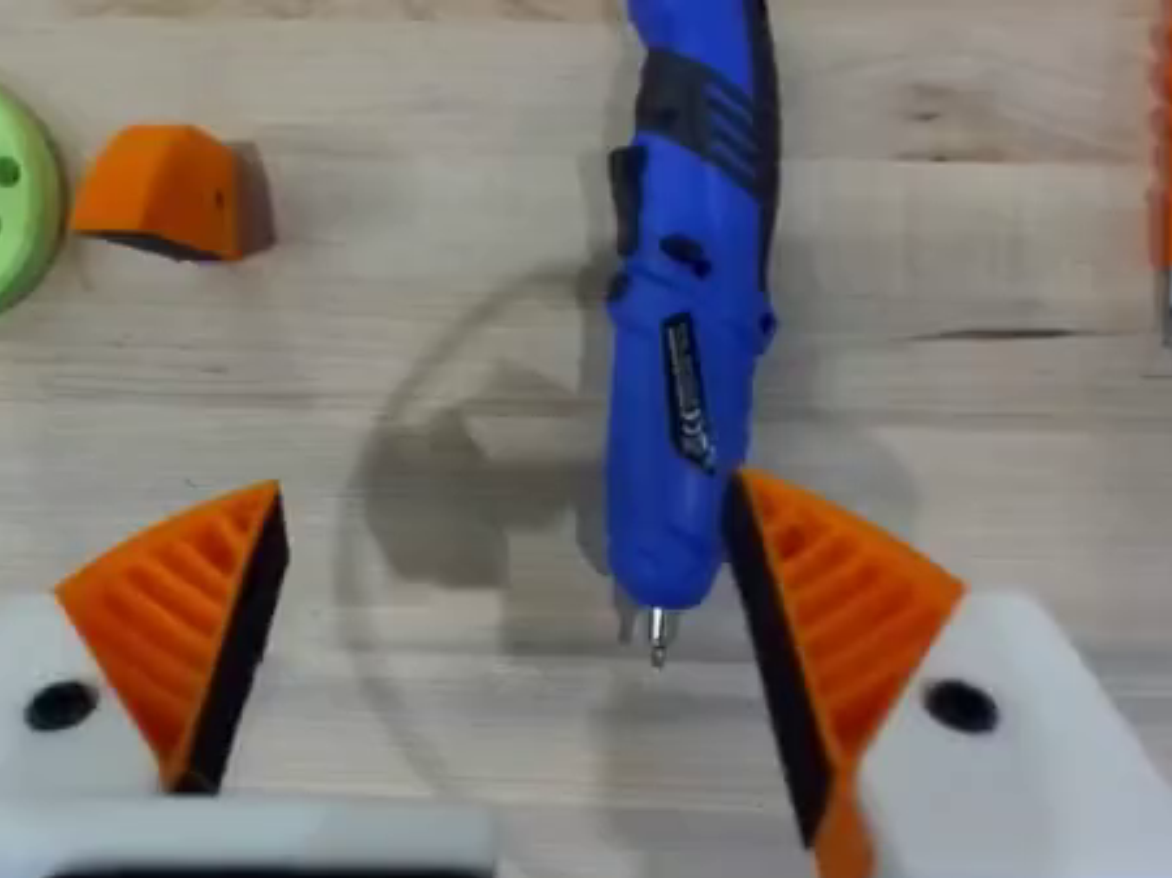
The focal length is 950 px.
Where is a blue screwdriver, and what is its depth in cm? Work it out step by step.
Position in the image: (694, 173)
Edge pixels: (615, 331), (771, 334)
Span in pixels = √((771 − 615)² + (334 − 331)²) = 156 px
True span ≈ 5.1 cm
Depth = focal length × true span / span in pixels = 950 × 5.1 / 156 = 31.1 cm
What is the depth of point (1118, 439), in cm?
33.6
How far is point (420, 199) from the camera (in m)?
0.341
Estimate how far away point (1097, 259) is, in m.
0.330
